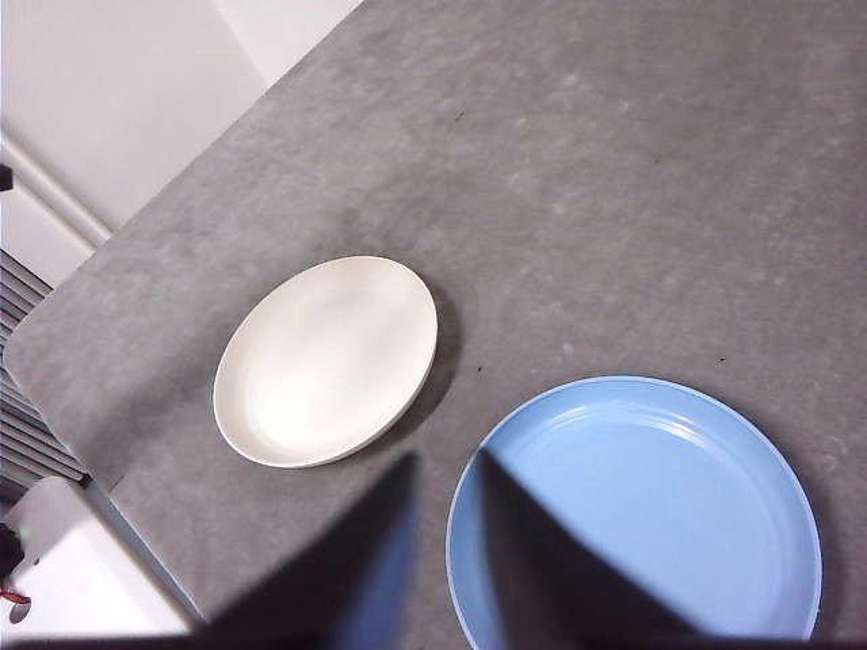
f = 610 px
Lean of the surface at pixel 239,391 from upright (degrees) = 57°
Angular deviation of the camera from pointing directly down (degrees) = 41°
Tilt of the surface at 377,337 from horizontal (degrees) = 8°
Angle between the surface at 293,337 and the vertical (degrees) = 76°
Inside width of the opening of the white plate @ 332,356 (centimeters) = 18 cm
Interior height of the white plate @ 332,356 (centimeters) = 2 cm
